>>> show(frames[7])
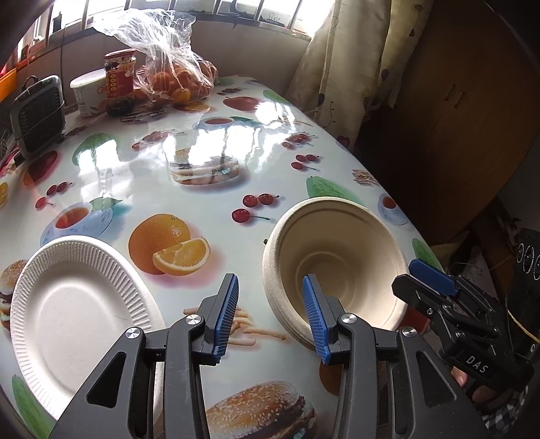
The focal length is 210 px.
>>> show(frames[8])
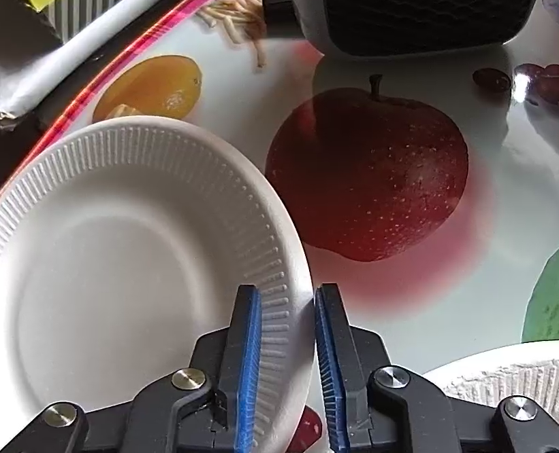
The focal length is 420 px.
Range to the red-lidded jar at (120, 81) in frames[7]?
Approx. 23.5 cm
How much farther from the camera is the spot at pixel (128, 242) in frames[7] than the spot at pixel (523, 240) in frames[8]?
3.2 cm
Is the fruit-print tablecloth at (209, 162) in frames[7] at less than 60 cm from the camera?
Yes
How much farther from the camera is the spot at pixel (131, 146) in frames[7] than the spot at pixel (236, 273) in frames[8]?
10.4 cm
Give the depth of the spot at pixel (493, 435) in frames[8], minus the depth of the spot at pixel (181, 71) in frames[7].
-24.6 cm
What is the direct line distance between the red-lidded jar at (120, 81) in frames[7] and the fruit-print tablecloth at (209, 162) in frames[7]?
Approx. 26.5 cm
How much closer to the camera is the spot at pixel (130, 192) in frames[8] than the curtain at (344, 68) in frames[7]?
26.5 cm
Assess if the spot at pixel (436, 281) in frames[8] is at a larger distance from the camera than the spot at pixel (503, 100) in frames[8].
No
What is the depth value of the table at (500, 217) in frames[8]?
Approx. 14.4 cm
